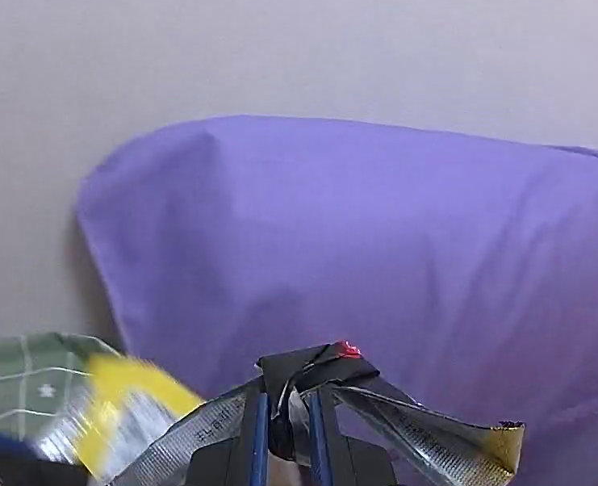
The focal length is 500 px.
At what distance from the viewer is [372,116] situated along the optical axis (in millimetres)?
502

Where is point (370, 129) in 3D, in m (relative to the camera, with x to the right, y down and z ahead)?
(0.070, -0.111, 0.476)

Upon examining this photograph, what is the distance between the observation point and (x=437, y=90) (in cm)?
51.4

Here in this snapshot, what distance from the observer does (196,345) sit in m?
0.398

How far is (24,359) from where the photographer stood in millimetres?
440

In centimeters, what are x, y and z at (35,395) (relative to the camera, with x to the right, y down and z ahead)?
(-24.9, 14.2, 41.2)

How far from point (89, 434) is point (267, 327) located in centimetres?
22.2

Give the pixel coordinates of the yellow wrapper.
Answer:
(123,409)

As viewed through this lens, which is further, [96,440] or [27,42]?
[27,42]

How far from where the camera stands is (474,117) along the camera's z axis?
538 mm

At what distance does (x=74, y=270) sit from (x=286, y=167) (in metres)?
0.233

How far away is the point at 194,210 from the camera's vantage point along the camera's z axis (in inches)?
16.26

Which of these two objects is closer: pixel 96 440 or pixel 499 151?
pixel 96 440

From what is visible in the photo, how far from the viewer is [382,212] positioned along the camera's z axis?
419mm

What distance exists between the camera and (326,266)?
39.4cm

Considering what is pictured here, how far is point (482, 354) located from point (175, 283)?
28.0cm

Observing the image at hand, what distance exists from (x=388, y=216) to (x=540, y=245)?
170 mm

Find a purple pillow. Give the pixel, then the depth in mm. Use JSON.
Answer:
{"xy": [445, 288], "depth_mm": 410}

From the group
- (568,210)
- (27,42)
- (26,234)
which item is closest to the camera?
(27,42)
